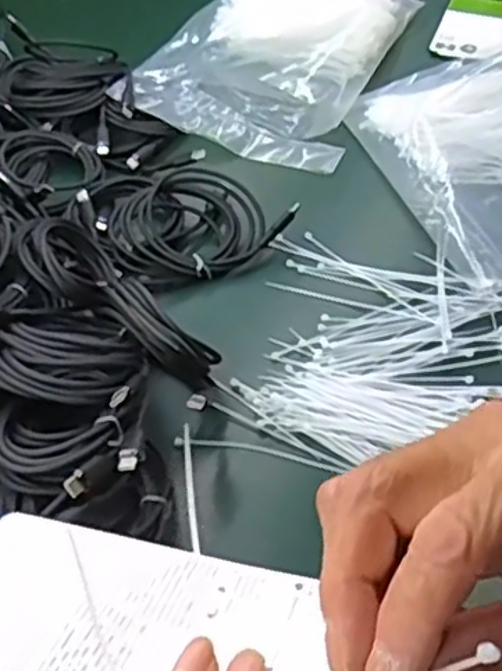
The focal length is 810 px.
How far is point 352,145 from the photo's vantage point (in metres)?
0.622

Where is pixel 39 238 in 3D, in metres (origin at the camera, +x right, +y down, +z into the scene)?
(-0.126, -0.058, 0.479)

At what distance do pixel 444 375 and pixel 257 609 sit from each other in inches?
9.30

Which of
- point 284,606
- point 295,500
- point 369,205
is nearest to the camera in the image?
point 284,606

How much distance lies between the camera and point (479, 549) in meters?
0.217

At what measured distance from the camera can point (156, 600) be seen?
0.285 metres

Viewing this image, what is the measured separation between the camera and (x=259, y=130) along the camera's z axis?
2.100ft

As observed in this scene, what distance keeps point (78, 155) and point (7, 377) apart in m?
0.262

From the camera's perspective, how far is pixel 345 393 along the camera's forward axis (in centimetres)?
46.8

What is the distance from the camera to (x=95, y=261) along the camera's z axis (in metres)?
0.536

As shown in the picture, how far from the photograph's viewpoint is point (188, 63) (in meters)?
0.675

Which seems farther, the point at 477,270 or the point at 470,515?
the point at 477,270

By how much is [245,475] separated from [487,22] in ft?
1.608

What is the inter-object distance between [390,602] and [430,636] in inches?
0.53

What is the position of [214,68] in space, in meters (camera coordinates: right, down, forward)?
(-0.031, -0.229, 0.679)

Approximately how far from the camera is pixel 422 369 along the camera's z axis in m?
0.481

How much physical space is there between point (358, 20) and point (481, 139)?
0.179m

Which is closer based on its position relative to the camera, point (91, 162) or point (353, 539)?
point (353, 539)

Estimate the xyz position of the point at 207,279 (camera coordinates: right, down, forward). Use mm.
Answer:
(-29, -39, 547)

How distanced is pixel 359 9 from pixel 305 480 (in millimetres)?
457

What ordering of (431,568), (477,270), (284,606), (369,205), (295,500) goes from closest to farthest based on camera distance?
(431,568), (284,606), (295,500), (477,270), (369,205)

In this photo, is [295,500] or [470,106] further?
[470,106]

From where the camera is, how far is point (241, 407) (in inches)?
18.80
